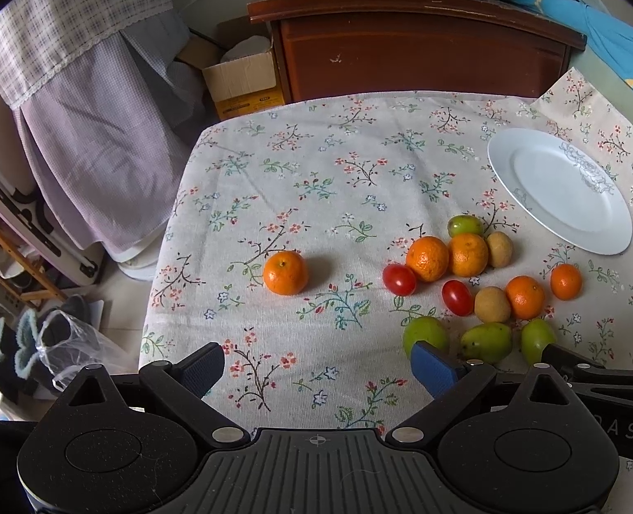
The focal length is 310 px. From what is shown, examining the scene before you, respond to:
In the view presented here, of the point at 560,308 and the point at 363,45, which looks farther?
the point at 363,45

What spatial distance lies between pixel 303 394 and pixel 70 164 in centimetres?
53.7

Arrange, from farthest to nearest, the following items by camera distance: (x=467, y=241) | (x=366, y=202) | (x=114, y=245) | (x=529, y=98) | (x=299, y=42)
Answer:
(x=114, y=245), (x=529, y=98), (x=299, y=42), (x=366, y=202), (x=467, y=241)

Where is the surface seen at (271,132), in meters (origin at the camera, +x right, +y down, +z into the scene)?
(-0.058, -0.160, 0.371)

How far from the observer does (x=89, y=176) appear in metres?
0.428

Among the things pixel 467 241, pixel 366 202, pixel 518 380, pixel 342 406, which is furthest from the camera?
pixel 366 202

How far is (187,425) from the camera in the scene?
0.063m

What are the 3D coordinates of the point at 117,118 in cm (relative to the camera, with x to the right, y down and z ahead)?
(-32.9, -23.4, 39.4)

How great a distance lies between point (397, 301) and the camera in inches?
8.51

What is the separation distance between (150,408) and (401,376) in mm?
152

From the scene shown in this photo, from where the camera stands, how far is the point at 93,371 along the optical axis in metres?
0.078

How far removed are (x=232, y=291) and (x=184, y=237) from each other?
0.085m

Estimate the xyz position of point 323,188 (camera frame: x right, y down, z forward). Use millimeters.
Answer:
(7, -67, 297)

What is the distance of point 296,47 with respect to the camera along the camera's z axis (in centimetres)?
32.6

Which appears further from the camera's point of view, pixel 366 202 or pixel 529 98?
pixel 529 98

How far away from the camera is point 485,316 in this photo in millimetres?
184

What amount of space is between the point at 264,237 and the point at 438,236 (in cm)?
14.9

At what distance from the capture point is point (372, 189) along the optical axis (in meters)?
0.288

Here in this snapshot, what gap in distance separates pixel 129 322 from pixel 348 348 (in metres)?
0.632

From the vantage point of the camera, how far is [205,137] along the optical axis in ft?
1.244

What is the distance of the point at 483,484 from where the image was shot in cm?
3.9

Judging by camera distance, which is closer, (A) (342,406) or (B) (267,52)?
(A) (342,406)

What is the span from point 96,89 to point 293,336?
488 millimetres
